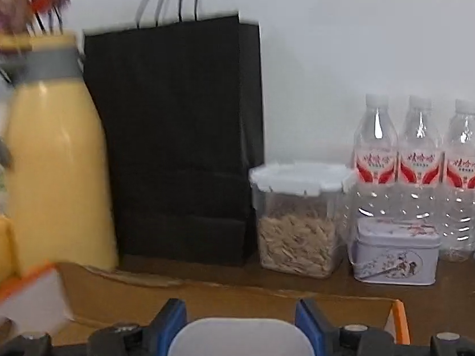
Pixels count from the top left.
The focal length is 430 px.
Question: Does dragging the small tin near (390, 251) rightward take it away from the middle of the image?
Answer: yes

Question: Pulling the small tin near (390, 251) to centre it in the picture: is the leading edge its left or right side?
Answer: left

